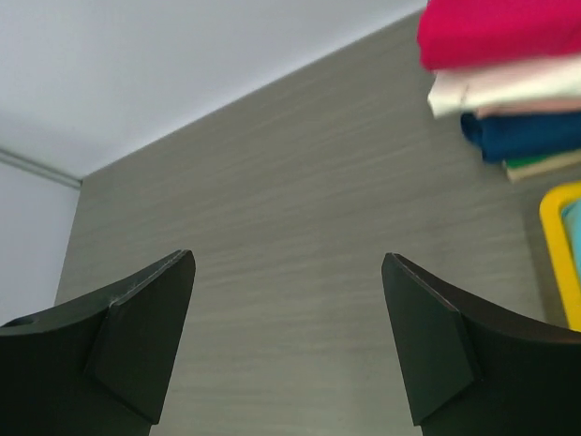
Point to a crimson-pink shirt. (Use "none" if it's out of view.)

<507, 24>

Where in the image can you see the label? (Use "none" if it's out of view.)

none

